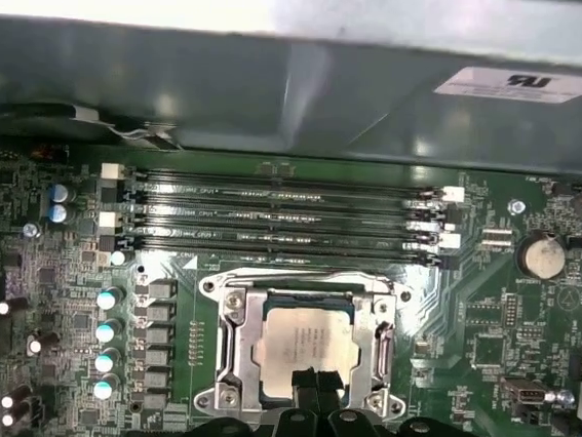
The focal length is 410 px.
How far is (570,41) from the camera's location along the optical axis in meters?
0.07

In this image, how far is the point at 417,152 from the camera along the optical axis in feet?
0.57

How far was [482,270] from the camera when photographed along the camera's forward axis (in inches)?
7.94

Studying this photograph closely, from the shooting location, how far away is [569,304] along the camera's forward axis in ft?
0.67

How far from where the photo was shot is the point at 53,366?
19.0 centimetres

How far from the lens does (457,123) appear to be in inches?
4.79

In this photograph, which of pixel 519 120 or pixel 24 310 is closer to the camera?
pixel 519 120

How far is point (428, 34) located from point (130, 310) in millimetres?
175

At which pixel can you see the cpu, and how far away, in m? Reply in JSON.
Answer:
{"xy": [308, 345], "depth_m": 0.189}

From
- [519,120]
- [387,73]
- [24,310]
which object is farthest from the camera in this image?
[24,310]

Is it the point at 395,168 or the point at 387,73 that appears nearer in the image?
the point at 387,73

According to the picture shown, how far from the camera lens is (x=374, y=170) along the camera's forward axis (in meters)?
0.20

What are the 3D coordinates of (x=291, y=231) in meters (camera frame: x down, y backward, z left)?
(0.006, -0.194, 0.000)

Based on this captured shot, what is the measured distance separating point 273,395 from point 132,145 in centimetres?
13.5

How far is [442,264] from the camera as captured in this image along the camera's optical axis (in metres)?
0.18

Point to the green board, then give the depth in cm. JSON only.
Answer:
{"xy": [475, 318], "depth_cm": 20.2}

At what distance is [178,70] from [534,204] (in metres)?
0.18

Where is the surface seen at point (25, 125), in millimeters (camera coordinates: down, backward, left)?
(-36, -158, 103)

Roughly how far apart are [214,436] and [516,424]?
7.05 inches
